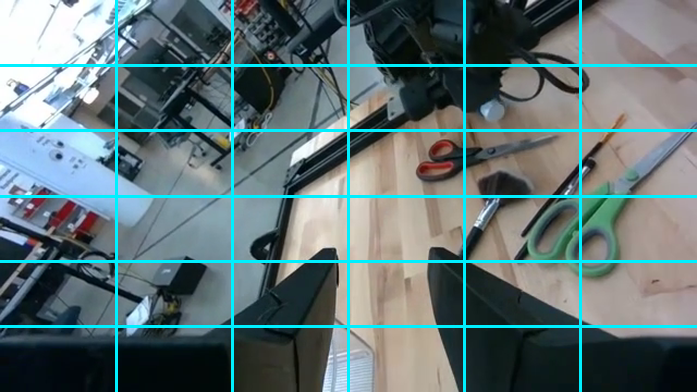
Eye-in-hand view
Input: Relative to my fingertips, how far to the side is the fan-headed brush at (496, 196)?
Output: 159 mm right
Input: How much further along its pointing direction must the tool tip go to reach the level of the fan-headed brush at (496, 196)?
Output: 295 mm
